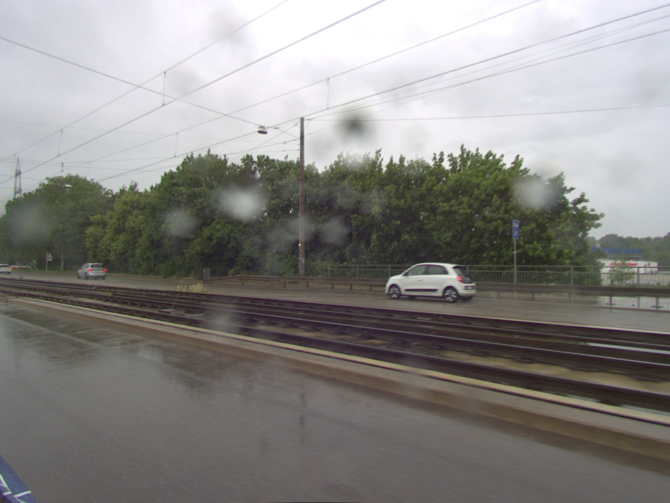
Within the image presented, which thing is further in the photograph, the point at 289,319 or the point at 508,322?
the point at 289,319

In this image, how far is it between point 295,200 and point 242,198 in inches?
250

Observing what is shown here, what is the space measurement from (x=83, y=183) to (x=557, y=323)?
80.7 metres

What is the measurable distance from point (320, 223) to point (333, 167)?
7606mm

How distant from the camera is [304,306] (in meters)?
13.1

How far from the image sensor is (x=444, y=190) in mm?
25200

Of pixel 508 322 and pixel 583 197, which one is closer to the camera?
pixel 508 322

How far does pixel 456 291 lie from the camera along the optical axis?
16.1 m

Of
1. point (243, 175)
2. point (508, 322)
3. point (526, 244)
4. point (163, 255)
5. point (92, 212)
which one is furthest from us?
point (92, 212)

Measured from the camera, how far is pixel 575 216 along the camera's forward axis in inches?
963

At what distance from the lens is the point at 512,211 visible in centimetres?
2642

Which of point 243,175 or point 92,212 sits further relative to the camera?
point 92,212

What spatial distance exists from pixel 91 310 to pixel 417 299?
455 inches

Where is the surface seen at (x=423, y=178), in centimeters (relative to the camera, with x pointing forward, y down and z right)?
(2797, -472, 583)

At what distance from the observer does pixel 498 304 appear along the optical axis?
1527 centimetres

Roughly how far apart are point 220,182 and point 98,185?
131 ft

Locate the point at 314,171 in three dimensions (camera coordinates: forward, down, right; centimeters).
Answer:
(3646, -683, -181)

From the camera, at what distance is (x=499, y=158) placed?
95.1 feet

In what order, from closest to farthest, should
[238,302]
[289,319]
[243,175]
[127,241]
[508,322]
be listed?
[508,322], [238,302], [289,319], [243,175], [127,241]

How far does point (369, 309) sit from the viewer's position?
38.0 feet

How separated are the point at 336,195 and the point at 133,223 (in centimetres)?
3235

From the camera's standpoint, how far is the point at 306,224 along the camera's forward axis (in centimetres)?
3131

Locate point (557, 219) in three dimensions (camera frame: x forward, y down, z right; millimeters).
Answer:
(22818, -1641, 11908)
